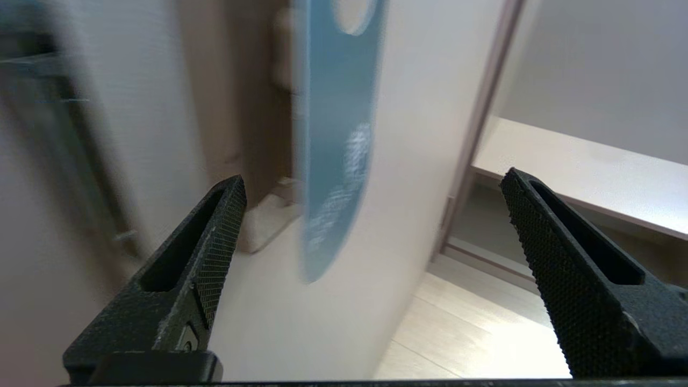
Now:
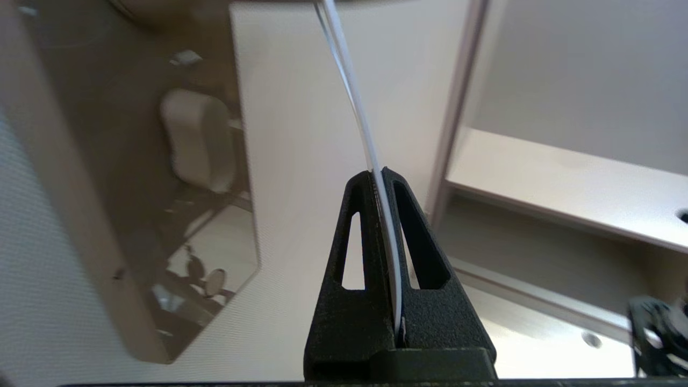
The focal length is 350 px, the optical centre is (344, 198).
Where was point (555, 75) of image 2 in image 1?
[592, 65]
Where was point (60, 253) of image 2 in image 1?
[170, 155]
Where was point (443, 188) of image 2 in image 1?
[468, 174]
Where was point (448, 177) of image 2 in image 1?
[474, 163]
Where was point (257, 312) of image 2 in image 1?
[301, 256]
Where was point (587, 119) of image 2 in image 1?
[622, 112]
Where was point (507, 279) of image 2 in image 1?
[527, 270]
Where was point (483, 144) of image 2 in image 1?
[511, 133]
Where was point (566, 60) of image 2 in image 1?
[605, 50]
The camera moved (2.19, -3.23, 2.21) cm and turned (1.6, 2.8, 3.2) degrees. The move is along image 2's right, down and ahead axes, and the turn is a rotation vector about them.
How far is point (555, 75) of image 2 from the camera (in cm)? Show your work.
In image 1: (592, 65)
Lens distortion: small
With the camera's turn undone = (592, 65) rotated by (-1.6, -2.8, -3.2) degrees = (558, 68)
Parallax in y = 68 − 75 = -7 px, too small to triangulate
Depth ≈ 119.7 cm
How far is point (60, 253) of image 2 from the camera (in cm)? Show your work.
In image 1: (170, 155)
Lens distortion: small
With the camera's turn undone = (170, 155) rotated by (-1.6, -2.8, -3.2) degrees = (147, 174)
Parallax in x = 147 − 60 = 87 px
Pixels from centre = 147 − 344 = -197 px
Depth = (focal length × move right − pixels from centre × move ahead) / parallax = (350 × 2.19 − (-197) × 2.21) / 87 = (766.5 − (-435.37)) / 87 = 1201.87 / 87 = 13.8 cm
